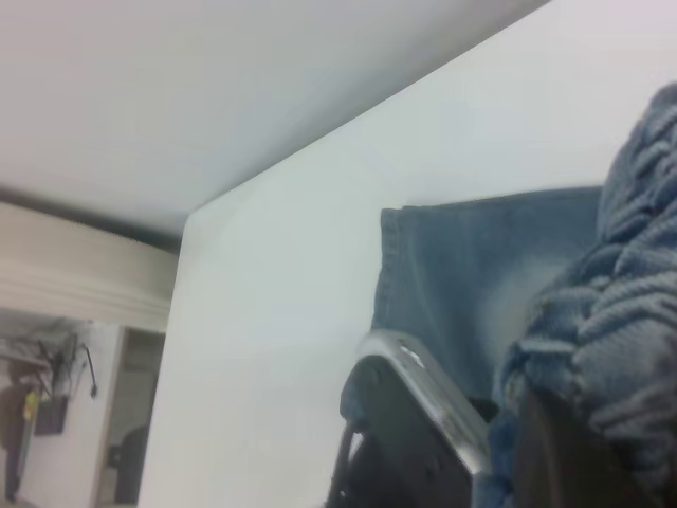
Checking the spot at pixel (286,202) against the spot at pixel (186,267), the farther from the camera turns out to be the spot at pixel (186,267).
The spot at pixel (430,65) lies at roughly 60 centimeters from the camera.
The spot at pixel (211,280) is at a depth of 87 centimeters.
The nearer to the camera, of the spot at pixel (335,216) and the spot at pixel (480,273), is the spot at pixel (480,273).
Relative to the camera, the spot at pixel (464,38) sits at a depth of 56 centimeters.
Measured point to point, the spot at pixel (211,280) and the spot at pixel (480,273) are 52 centimeters apart.
